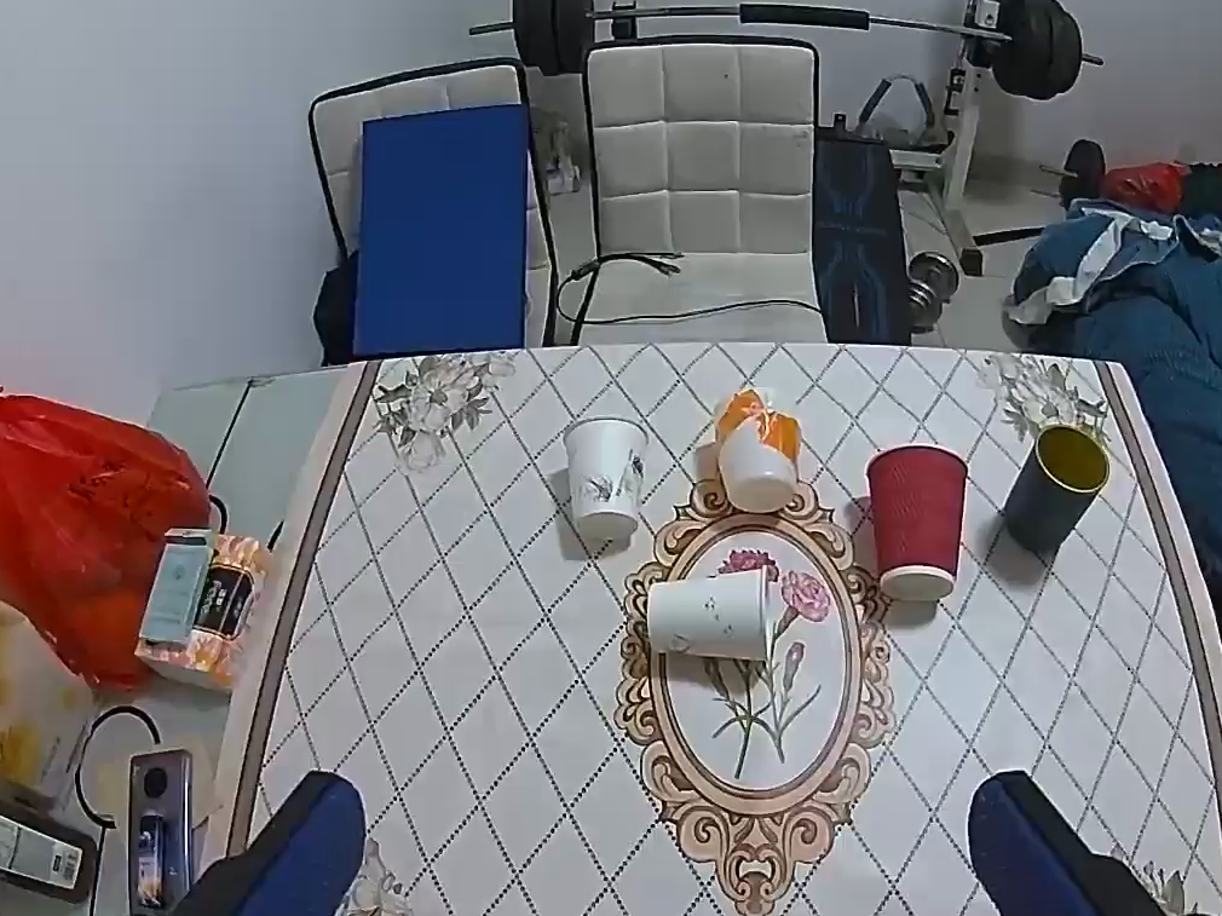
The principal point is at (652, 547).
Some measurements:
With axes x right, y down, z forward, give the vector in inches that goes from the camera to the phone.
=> (-17.4, 9.3, 20.3)
